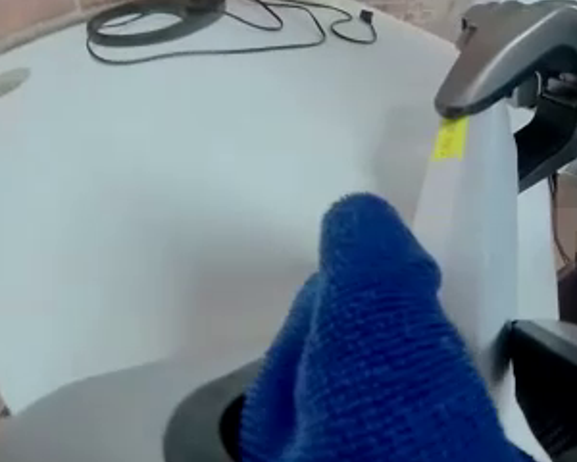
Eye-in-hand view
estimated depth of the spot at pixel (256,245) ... 17 cm
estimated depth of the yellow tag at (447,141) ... 11 cm
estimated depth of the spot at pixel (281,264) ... 16 cm
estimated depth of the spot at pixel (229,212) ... 18 cm
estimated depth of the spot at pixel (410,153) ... 23 cm
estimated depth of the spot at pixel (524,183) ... 13 cm
